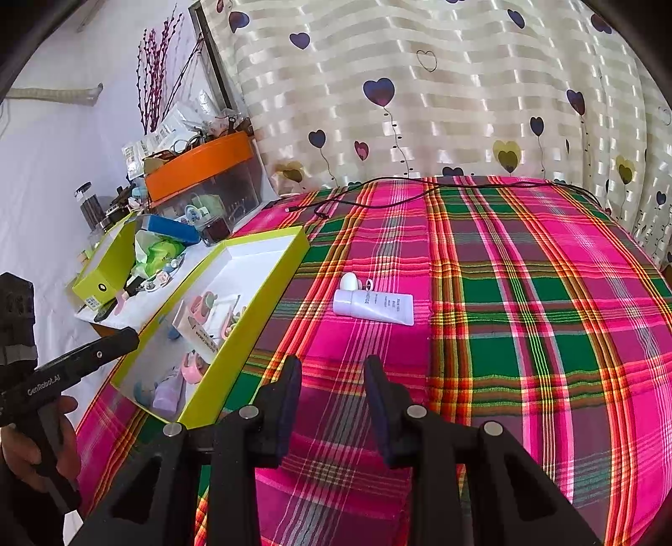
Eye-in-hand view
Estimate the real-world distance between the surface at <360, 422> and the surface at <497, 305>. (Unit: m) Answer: Approx. 0.150 m.
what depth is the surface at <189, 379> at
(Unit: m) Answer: Approx. 0.199 m.
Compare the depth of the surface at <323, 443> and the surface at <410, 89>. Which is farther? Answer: The surface at <410, 89>.
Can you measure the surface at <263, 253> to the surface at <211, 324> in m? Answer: Approx. 0.156 m.
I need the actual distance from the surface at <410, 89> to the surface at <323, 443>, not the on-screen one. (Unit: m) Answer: Approx. 0.576 m.
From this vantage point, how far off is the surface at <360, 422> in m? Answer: Approx. 0.153 m.
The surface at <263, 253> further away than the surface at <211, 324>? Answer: Yep.
